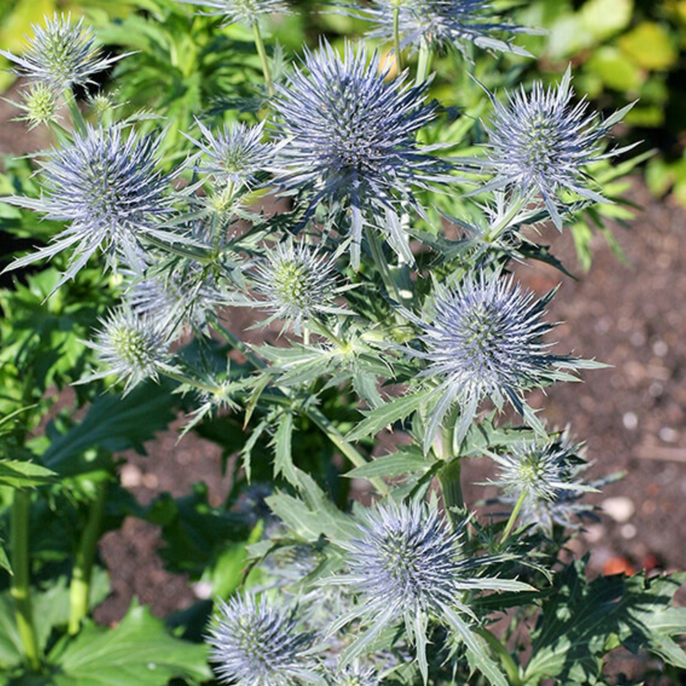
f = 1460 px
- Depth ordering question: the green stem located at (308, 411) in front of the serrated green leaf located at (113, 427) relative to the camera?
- Yes
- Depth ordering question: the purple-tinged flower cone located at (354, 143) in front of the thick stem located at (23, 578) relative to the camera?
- Yes
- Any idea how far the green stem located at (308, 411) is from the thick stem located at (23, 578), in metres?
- About 0.173 metres.
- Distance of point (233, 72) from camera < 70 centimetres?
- Yes
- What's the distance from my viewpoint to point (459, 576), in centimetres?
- Roughly 40.5 centimetres from the viewpoint.
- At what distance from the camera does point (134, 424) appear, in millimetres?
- The depth is 558 millimetres.
